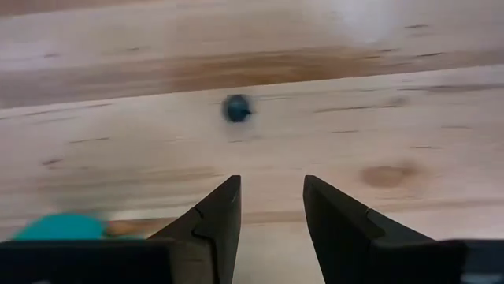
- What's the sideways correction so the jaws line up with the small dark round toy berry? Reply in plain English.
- 1.9 cm left.
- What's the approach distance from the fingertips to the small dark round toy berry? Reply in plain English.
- Approximately 4.0 cm.
